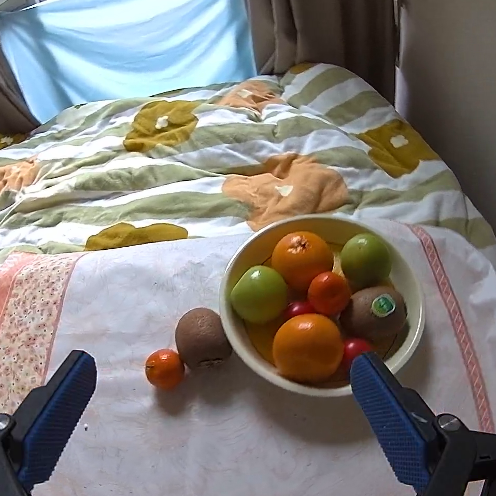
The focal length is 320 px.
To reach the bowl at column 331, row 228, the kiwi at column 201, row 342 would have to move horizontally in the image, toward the right.
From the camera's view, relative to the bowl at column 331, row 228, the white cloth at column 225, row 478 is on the left.
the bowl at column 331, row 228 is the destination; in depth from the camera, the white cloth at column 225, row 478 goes farther
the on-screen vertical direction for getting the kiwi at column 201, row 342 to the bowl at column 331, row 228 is up
